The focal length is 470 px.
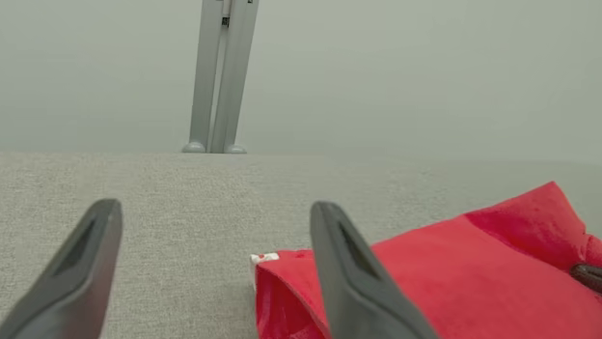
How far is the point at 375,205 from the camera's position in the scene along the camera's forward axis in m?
0.420

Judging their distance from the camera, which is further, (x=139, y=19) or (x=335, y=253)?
(x=139, y=19)

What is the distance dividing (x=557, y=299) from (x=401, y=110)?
641 mm

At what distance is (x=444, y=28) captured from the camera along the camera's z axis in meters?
0.838

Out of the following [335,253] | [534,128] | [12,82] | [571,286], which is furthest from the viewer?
[534,128]

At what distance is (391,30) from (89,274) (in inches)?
30.97

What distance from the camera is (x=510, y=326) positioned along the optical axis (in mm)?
244

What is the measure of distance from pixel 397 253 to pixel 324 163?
0.229 meters

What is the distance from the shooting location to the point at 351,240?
9.8 centimetres

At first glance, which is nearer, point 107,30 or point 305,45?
point 107,30

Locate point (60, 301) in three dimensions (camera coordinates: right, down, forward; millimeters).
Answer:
(-39, 22, 70)

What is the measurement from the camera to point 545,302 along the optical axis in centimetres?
26.5

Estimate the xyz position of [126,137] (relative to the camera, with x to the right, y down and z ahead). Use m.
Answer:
(-0.278, -0.053, 0.728)

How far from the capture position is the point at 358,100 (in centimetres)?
84.6

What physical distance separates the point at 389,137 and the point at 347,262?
829mm

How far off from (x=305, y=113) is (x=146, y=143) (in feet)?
0.888

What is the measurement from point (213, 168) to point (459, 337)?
0.261m

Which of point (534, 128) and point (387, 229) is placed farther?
point (534, 128)

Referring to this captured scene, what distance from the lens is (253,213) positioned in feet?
1.194

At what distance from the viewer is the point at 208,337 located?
24.5cm

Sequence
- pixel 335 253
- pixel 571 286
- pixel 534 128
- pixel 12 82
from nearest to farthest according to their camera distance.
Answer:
pixel 335 253 → pixel 571 286 → pixel 12 82 → pixel 534 128

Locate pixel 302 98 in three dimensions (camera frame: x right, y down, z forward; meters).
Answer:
(0.000, -0.118, 0.806)

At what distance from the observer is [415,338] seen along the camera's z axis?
77mm
